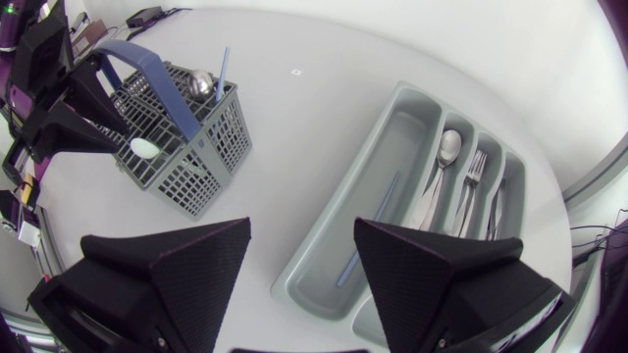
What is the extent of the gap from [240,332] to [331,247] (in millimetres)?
157

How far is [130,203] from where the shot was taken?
282 millimetres

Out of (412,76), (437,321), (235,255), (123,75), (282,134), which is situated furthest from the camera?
(123,75)

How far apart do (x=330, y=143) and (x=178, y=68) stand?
0.817ft

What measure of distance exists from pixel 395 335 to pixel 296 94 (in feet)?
1.242

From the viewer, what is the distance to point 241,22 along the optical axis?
0.560 metres

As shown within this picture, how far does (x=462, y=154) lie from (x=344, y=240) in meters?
0.227

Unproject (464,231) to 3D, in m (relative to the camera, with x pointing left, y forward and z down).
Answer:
(-0.229, 0.251, 0.096)

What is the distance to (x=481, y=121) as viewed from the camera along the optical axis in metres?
0.363

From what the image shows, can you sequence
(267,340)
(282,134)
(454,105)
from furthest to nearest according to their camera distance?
(454,105), (282,134), (267,340)

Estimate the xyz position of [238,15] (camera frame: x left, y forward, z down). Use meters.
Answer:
(0.218, 0.594, -0.497)

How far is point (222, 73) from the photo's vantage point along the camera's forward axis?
19.3cm

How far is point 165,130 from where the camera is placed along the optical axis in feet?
0.641

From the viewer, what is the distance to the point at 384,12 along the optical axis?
0.450 m

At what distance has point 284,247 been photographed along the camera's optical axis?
0.845ft

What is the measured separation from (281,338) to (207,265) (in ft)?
0.717

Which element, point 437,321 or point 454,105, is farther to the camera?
point 454,105

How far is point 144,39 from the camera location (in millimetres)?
592

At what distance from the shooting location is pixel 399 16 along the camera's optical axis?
437 mm

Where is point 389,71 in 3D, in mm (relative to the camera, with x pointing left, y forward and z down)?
(-180, 424, -202)

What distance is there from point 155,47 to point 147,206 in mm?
573

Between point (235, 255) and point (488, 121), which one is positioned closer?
point (235, 255)

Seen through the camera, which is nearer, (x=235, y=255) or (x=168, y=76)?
(x=235, y=255)
